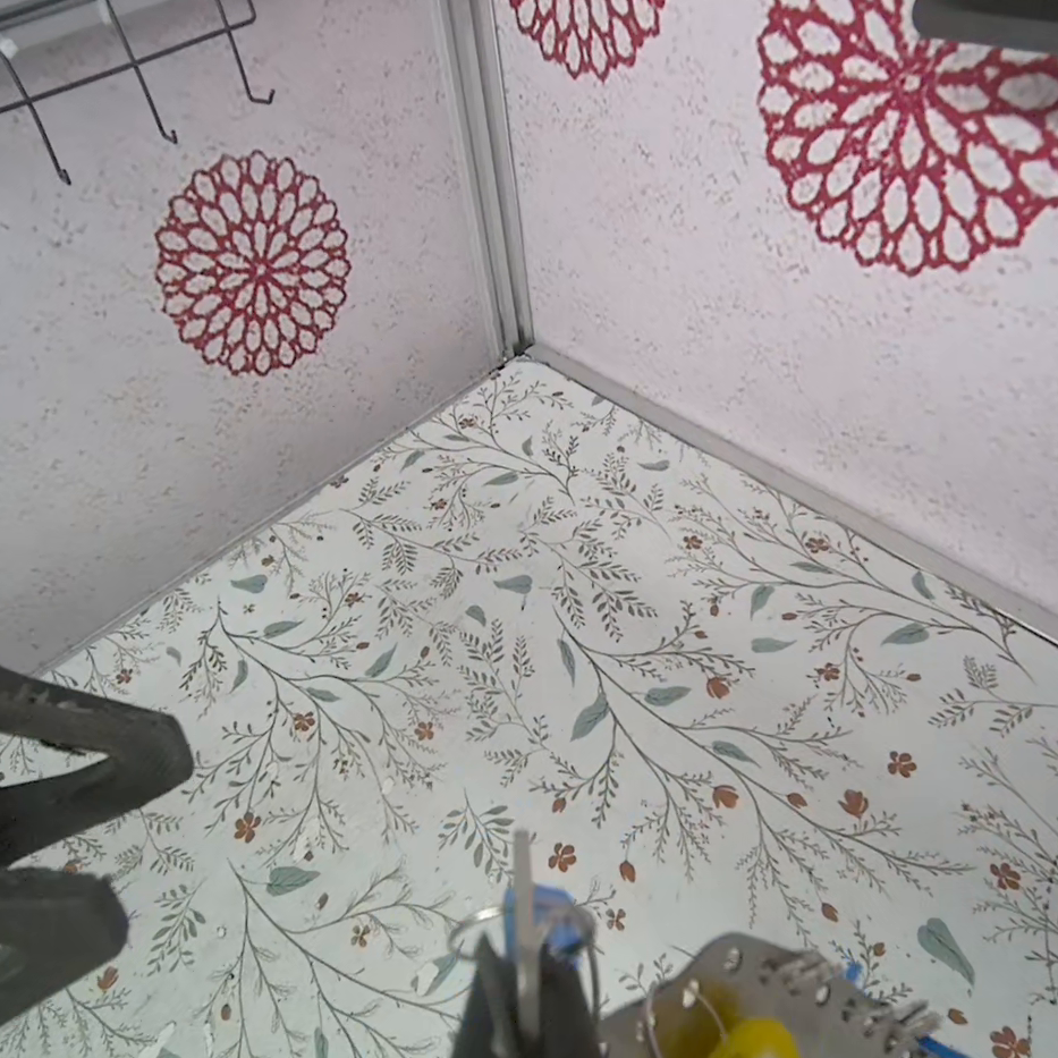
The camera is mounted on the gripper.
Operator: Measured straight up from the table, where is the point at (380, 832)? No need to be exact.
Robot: 0 cm.
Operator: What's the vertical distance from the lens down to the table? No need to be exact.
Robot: 44 cm.
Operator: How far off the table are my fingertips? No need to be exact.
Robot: 34 cm.
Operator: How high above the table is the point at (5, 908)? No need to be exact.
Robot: 33 cm.
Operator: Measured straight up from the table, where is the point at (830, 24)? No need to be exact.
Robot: 29 cm.
